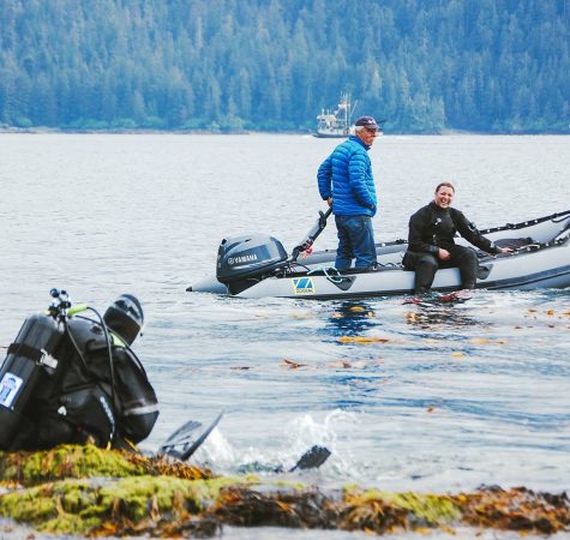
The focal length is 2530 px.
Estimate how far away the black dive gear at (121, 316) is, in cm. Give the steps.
Opposite edges: (109, 306), (139, 333)
Real span ~ 24.0 cm
Span in the image = sqrt((139 - 109)**2 + (333 - 306)**2) = 40 px
Distance = focal length * real span / span in the image = 2530 * 24.0 / 40 = 1518.0 cm
